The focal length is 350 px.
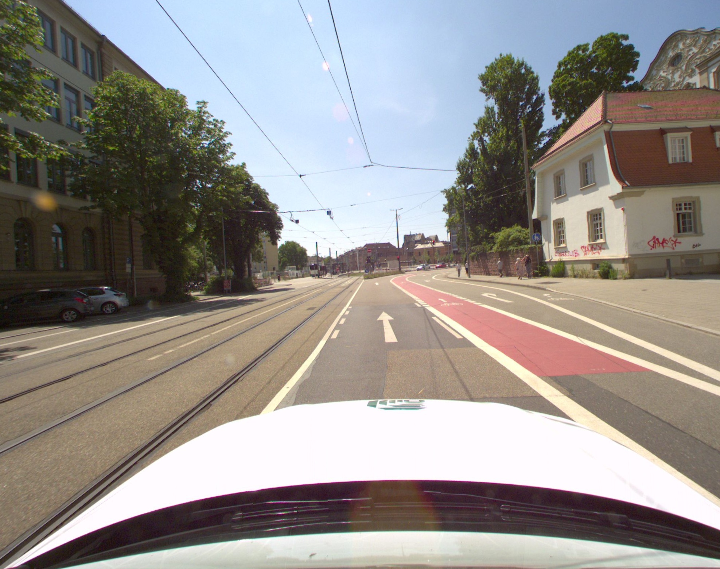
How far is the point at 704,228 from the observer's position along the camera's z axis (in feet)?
52.5

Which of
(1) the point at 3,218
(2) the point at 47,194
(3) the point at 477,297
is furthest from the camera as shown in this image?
(2) the point at 47,194

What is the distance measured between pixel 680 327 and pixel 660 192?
13266 millimetres

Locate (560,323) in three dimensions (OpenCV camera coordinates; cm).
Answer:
(476, 91, 804)

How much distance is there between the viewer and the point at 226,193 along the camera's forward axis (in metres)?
26.5

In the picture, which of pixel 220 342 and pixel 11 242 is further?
pixel 11 242

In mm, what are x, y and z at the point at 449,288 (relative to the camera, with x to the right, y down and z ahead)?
(5706, 239, 21864)

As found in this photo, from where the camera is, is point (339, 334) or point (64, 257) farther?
point (64, 257)

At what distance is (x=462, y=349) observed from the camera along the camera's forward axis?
606 cm

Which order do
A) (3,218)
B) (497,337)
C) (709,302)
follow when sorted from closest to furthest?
(497,337)
(709,302)
(3,218)

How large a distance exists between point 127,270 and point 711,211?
124 ft

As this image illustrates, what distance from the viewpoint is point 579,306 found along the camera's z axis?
415 inches

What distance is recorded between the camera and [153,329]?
11.7 m

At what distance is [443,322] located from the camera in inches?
357

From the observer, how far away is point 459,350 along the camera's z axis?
6.11 m

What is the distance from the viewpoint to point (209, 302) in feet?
74.7

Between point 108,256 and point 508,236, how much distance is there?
31447 mm

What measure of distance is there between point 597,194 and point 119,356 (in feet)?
71.6

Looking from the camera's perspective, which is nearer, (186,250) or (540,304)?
(540,304)

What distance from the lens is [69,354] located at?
27.7 feet

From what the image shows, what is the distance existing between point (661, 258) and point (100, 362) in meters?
21.8

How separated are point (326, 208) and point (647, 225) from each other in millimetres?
19573

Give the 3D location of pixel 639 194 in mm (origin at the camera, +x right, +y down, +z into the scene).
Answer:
(13770, -4360, 15960)
